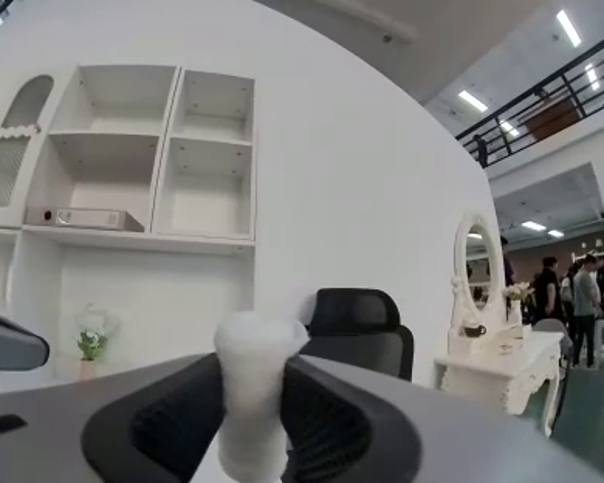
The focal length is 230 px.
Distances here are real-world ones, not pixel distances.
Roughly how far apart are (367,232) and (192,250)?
789mm

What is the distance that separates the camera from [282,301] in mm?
884

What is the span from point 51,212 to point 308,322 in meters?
0.957

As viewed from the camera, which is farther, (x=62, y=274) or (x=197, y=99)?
(x=197, y=99)

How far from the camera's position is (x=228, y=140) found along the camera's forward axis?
0.668 m

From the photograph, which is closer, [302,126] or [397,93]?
[302,126]

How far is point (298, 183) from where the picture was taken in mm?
1016

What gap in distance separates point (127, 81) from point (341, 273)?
1187mm

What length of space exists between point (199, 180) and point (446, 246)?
1432mm

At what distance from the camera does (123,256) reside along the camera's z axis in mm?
690

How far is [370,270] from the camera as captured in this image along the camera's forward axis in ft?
3.569

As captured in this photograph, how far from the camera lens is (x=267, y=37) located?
117.0cm

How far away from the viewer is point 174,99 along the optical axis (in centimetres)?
62.3

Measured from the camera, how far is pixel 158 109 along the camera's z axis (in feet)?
2.714

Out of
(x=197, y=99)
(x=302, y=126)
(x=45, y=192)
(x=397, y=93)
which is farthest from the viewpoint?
(x=397, y=93)

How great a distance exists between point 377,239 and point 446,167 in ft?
3.137

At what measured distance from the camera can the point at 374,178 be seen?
1.214 metres

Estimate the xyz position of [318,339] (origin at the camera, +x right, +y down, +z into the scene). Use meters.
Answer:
(0.066, 0.358, 0.826)

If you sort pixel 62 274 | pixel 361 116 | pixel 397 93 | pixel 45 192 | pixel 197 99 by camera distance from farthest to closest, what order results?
pixel 397 93
pixel 361 116
pixel 197 99
pixel 62 274
pixel 45 192

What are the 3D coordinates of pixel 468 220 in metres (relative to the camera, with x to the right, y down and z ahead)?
(1.148, -0.142, 1.489)

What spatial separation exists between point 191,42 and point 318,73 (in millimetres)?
748

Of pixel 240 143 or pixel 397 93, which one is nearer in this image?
pixel 240 143

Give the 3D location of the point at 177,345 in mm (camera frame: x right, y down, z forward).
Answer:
(-431, 376, 710)
